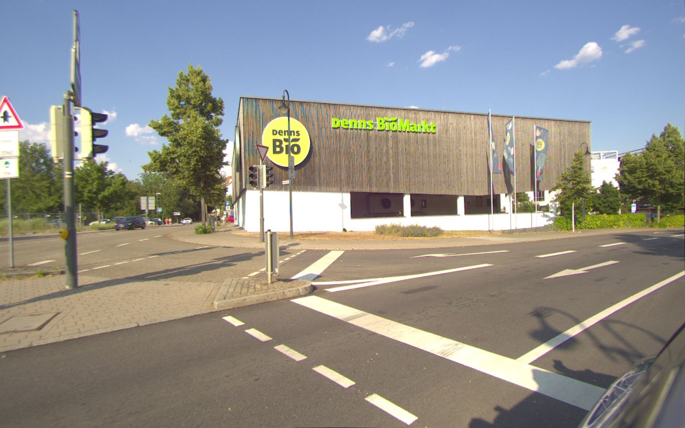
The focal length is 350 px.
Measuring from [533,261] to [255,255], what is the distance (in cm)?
839

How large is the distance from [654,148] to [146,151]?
40557 mm

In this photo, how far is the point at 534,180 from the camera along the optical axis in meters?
28.4

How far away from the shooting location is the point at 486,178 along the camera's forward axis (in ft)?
88.4

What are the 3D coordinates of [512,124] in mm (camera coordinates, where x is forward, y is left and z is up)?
(25290, -12429, 5879)

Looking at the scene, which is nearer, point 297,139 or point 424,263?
point 424,263

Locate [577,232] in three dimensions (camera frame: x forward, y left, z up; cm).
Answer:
(2257, -1523, -140)

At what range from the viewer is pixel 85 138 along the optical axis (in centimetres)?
669

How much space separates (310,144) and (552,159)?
2038 centimetres

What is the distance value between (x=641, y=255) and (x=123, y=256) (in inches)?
662

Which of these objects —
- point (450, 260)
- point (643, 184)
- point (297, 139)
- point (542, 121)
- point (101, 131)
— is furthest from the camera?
point (643, 184)

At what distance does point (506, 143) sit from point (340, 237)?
16445 mm

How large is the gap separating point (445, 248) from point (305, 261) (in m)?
6.33

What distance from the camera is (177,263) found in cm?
975

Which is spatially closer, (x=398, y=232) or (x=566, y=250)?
(x=566, y=250)

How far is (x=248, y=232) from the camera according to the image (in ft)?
69.1

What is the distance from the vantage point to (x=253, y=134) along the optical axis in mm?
21692

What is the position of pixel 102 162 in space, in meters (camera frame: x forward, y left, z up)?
(49.57, 32.89, 6.37)

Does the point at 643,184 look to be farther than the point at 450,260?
Yes

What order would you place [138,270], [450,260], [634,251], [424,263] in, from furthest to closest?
1. [634,251]
2. [450,260]
3. [424,263]
4. [138,270]

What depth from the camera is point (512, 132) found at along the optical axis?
25062 mm

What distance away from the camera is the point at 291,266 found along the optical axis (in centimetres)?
922

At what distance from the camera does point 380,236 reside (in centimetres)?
1826
